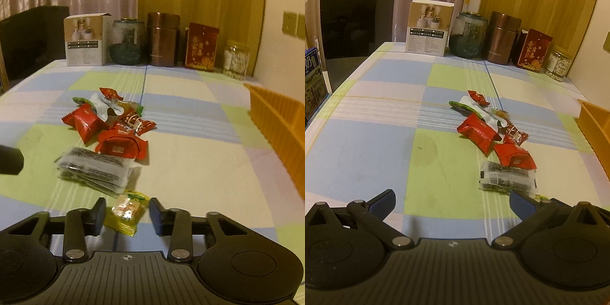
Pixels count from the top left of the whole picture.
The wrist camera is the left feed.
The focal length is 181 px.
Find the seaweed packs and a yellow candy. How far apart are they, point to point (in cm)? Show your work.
Seaweed packs: pixel (95, 171), depth ≈ 18.3 cm
Yellow candy: pixel (126, 212), depth ≈ 15.4 cm
Gap in the image plane ≈ 4.7 cm
Depth gap = 18.3 - 15.4 = 2.9 cm
Total distance = √(gap in the image plane² + depth gap²) = √(4.7² + 2.9²) = 5.5 cm
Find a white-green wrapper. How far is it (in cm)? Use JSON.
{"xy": [104, 106], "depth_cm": 27.8}
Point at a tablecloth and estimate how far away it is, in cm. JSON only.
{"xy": [188, 165], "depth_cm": 21.2}
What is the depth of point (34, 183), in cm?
18.8
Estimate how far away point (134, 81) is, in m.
0.431
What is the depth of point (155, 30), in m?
0.468
